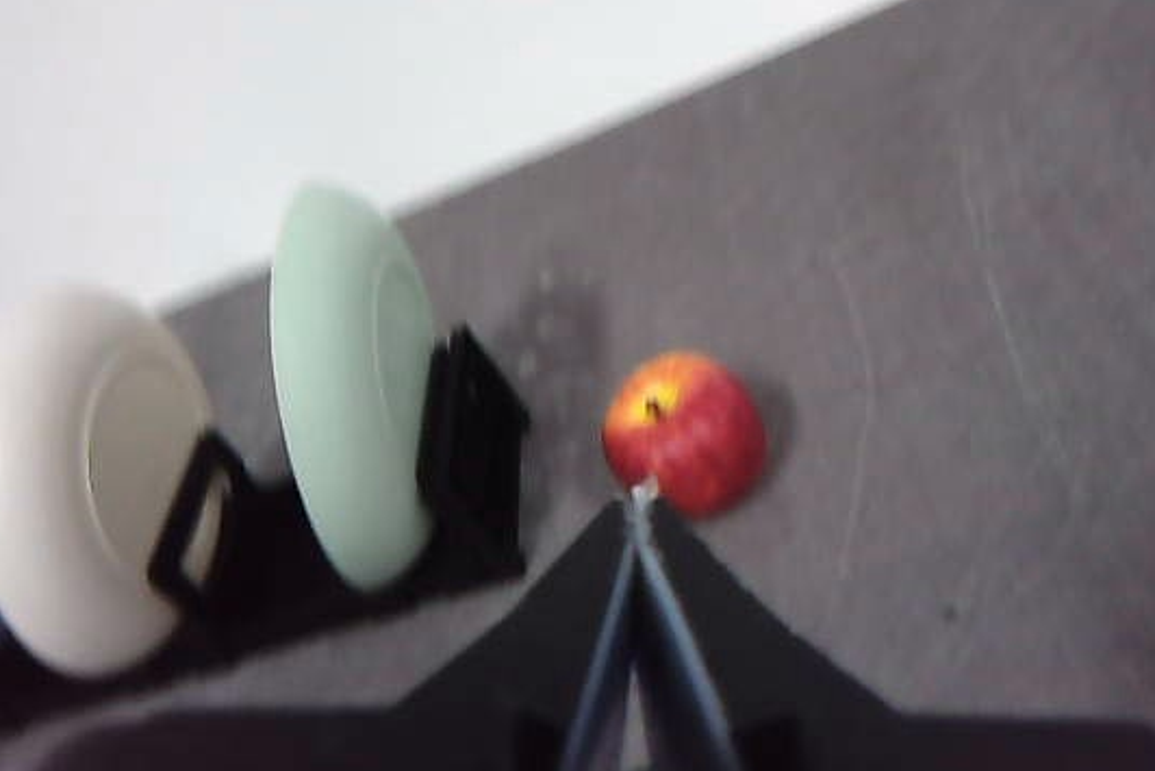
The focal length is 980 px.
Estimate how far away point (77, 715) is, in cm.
53.4
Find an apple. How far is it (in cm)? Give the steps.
Location: (682, 424)
Opposite edges: (614, 396), (762, 466)
Span in pixels = sqrt((762 - 614)^2 + (466 - 396)^2) = 164 px
Real span ≈ 7.5 cm
Depth = focal length * real span / span in pixels = 980 * 7.5 / 164 = 44.8 cm
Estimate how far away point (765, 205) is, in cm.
62.4
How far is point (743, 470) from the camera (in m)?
0.434
